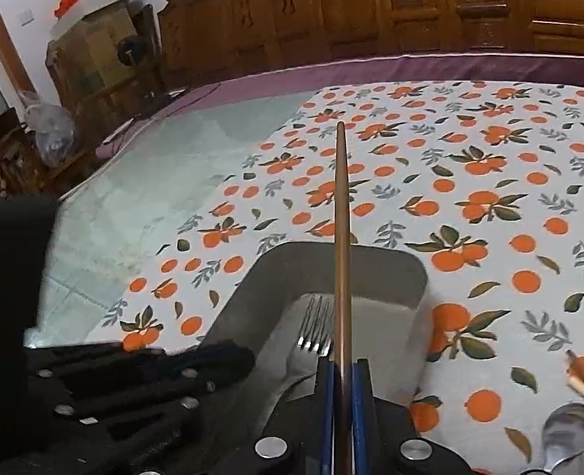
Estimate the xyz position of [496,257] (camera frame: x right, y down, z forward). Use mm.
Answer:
(154, 13, 270)

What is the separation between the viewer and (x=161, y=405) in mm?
142

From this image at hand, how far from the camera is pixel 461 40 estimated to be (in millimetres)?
1030

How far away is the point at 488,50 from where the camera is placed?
0.994 metres

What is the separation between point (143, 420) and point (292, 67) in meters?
1.510

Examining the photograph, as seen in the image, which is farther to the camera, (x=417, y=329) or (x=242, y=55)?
(x=242, y=55)

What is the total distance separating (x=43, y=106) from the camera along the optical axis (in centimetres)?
161.7

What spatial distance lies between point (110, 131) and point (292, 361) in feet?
5.868

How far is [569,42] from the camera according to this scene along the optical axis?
0.823 metres

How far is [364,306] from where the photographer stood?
276 mm

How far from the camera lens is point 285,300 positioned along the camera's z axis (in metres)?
0.298

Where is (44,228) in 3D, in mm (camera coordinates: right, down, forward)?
(-72, -4, 98)

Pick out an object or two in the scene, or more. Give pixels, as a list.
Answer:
- long brown chopstick (342,227)

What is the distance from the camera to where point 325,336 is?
26.6 cm

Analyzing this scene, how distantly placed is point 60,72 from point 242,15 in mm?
992

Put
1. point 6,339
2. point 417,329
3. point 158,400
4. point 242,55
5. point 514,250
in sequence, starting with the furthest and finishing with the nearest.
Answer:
point 242,55 → point 514,250 → point 417,329 → point 158,400 → point 6,339

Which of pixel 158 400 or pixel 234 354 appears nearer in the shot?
pixel 158 400

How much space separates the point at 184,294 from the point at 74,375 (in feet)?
0.697
